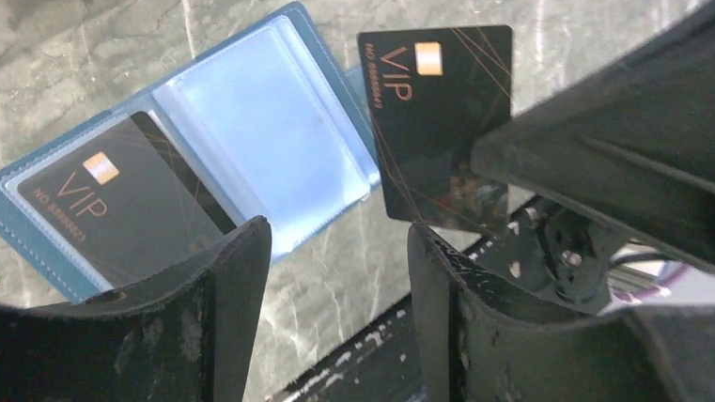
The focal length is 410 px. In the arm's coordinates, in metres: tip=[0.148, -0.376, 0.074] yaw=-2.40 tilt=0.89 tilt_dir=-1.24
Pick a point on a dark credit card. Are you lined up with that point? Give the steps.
Dark credit card: at (437, 70)
Where the gripper would land if lowered vertically: (291, 203)
Gap right in the image ≈ 0.028 m
Gap up in the image ≈ 0.056 m
Image right, in the arm's axes = (cos(yaw), sin(yaw)) = (cos(-2.40), sin(-2.40)) = (-0.737, -0.675)
Image up, in the arm's axes = (-sin(yaw), cos(yaw)) = (0.675, -0.737)
Move = gap right · image right + gap up · image up = 0.028 · (-0.737, -0.675) + 0.056 · (0.675, -0.737) = (0.017, -0.060) m
Goal = tip + move = (0.148, -0.376) + (0.017, -0.060) = (0.165, -0.436) m
Length of the move = √(0.017² + (-0.060)²) = 0.062 m
Lined up (within 0.02 m)? 0.062 ≥ 0.02, so no
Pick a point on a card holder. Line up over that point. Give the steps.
Card holder: at (257, 111)
Where the gripper would land if lowered vertically: (291, 203)
Gap right in the image ≈ -0.015 m
Gap up in the image ≈ 0.045 m
Image right, in the arm's axes = (cos(yaw), sin(yaw)) = (cos(-2.40), sin(-2.40)) = (-0.737, -0.675)
Image up, in the arm's axes = (-sin(yaw), cos(yaw)) = (0.675, -0.737)
Move = gap right · image right + gap up · image up = -0.015 · (-0.737, -0.675) + 0.045 · (0.675, -0.737) = (0.041, -0.023) m
Goal = tip + move = (0.148, -0.376) + (0.041, -0.023) = (0.189, -0.399) m
Length of the move = √(0.041² + (-0.023)²) = 0.047 m
Lined up before moving (within 0.02 m)? 0.047 ≥ 0.02, so no
